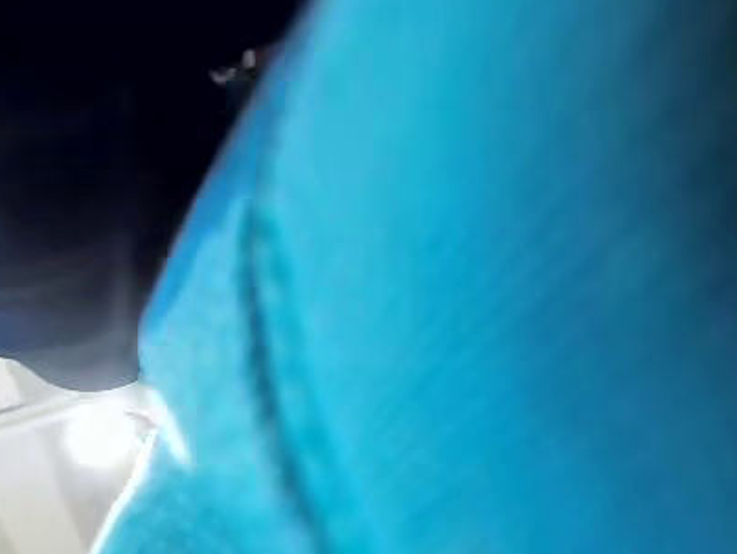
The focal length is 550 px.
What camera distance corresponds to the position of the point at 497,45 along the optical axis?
62mm

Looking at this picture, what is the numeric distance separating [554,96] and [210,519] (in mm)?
53

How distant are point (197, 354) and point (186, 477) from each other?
1.2 centimetres

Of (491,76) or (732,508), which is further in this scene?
(491,76)

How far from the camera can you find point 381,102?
0.07 meters

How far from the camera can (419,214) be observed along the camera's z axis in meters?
0.04

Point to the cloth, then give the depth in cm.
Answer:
[612, 337], 5.0 cm

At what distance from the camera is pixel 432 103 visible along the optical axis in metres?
0.06

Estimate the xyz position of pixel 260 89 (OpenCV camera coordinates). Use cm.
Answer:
(-1.2, -2.1, 6.4)

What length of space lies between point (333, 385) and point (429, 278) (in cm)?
1.1

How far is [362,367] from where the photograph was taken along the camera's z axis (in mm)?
42

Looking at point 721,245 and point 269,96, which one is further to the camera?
point 269,96

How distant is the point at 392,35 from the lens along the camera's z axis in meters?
0.07

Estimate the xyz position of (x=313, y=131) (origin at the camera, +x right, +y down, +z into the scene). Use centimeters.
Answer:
(-0.6, -1.6, 6.4)

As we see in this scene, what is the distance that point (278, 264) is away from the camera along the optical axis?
4.9 centimetres

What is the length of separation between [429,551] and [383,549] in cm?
1.3

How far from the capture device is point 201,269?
0.05 m
